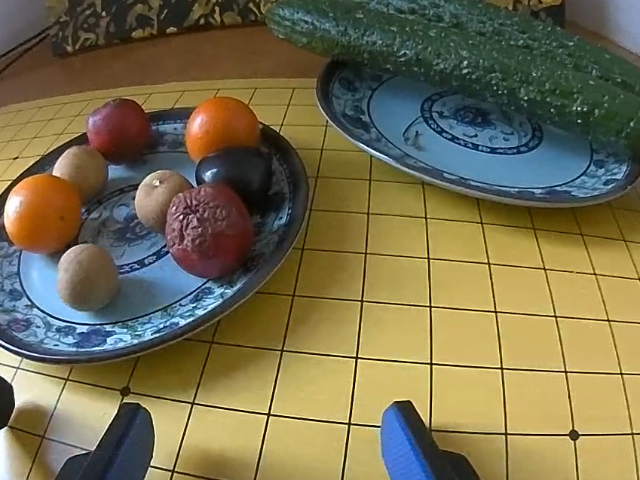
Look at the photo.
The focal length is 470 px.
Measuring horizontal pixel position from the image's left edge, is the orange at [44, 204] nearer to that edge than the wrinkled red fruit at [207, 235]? yes
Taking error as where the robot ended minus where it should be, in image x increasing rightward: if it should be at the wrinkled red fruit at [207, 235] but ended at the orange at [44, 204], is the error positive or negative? negative
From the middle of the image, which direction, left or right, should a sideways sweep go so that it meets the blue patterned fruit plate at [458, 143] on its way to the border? right
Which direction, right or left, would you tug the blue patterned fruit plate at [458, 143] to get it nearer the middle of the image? left
